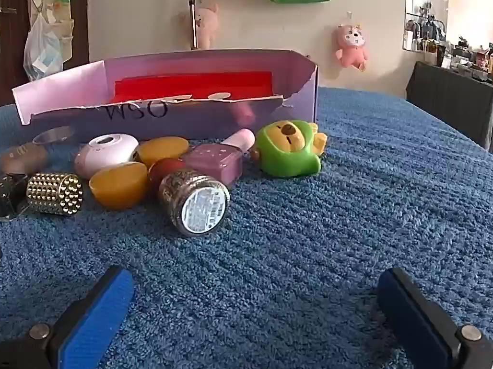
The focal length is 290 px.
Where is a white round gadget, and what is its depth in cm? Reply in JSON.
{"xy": [106, 150], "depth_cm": 18.6}
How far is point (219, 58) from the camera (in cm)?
42.1
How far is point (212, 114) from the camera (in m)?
0.240
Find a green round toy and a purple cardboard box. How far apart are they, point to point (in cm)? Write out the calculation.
Green round toy: pixel (287, 149), depth ≈ 18.4 cm
Purple cardboard box: pixel (75, 96), depth ≈ 35.1 cm
Gap in the image plane ≈ 29.9 cm
Depth gap = 35.1 - 18.4 = 16.7 cm
Distance = √(gap in the image plane² + depth gap²) = √(29.9² + 16.7²) = 34.2 cm
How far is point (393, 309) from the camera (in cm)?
9.1
